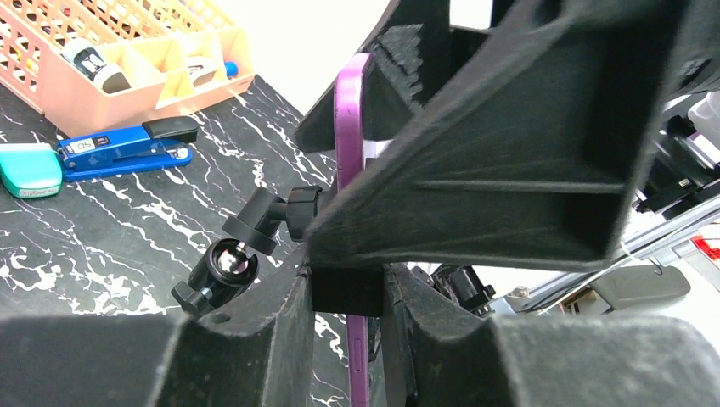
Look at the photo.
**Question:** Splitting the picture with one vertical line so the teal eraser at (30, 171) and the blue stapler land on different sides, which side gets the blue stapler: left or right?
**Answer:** right

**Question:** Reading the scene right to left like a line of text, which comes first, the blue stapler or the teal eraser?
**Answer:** the blue stapler

